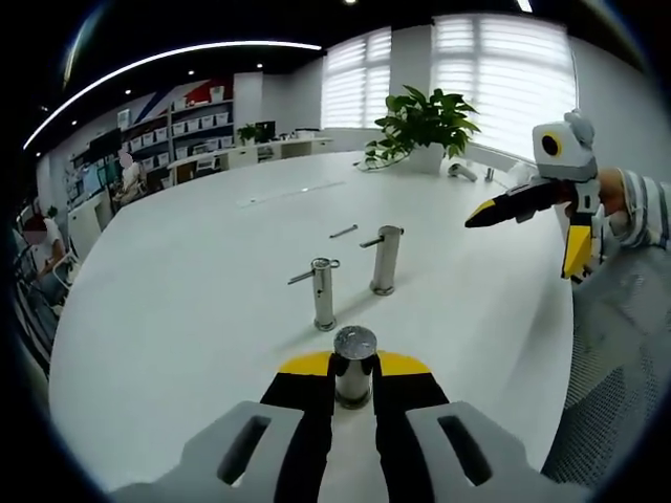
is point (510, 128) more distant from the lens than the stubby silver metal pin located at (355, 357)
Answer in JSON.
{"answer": true}
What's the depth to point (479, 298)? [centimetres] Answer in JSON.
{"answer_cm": 20.9}
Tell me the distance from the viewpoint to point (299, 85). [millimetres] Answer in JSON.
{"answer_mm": 3786}
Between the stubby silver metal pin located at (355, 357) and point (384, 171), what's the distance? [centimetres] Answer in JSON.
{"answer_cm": 75.2}
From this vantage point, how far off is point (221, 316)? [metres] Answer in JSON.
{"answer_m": 0.177}
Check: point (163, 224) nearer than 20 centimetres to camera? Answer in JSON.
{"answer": false}
